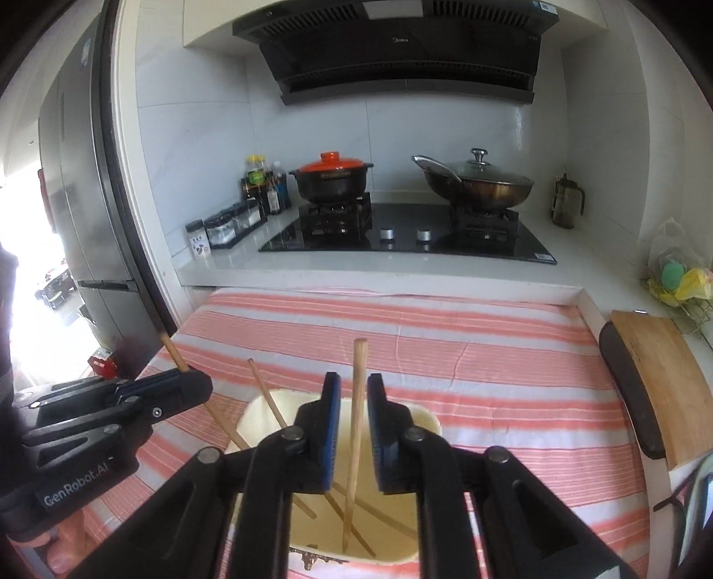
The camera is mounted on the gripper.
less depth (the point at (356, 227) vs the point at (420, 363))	The point at (420, 363).
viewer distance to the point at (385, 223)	0.76 m.
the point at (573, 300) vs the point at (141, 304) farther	The point at (141, 304).
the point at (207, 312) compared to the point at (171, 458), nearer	The point at (171, 458).
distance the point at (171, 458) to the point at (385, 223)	0.75 m.
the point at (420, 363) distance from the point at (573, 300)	0.39 m.
